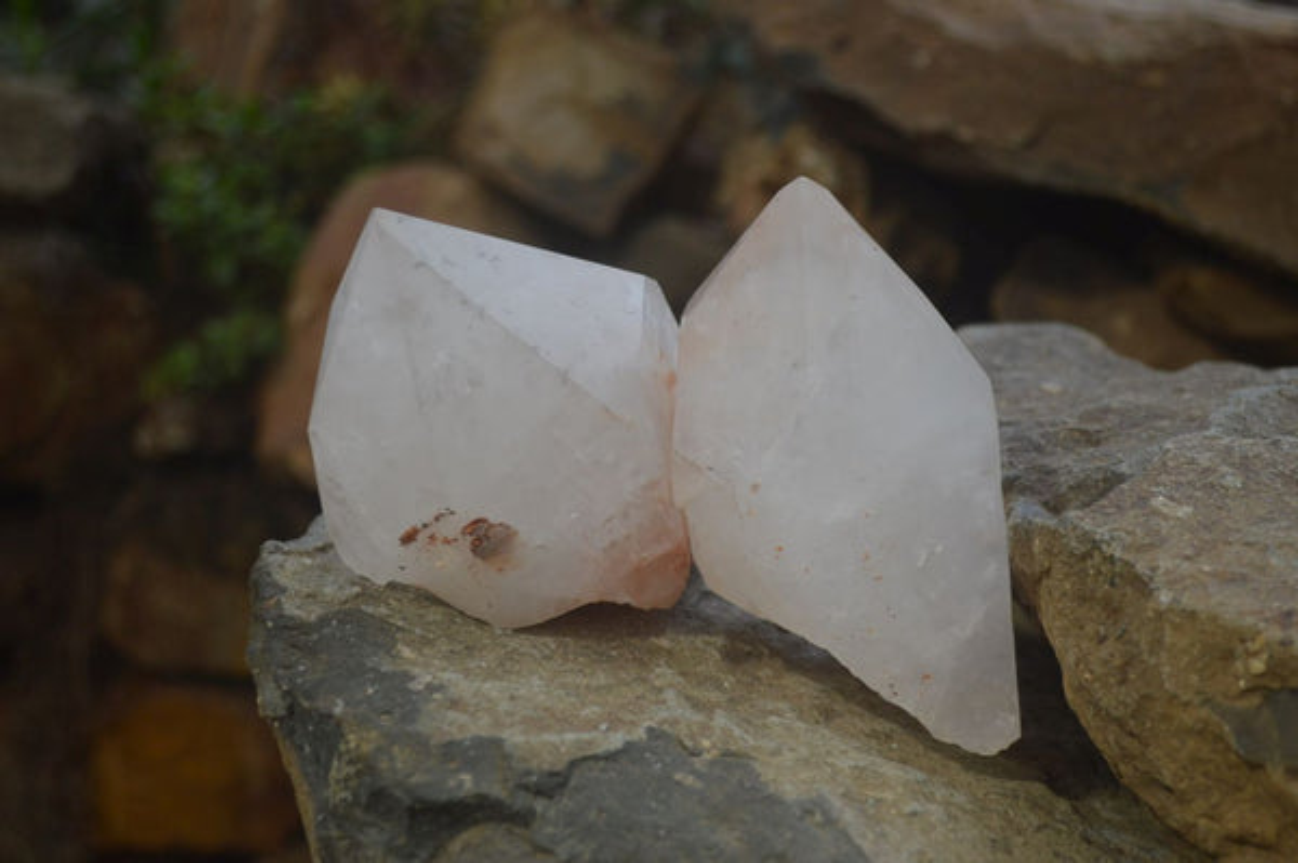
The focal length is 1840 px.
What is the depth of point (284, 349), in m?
0.59
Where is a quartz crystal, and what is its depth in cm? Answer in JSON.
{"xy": [851, 466], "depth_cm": 33.5}
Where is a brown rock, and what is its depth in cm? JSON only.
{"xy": [327, 273], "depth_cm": 57.4}
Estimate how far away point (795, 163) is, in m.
0.55
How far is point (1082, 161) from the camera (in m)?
0.51
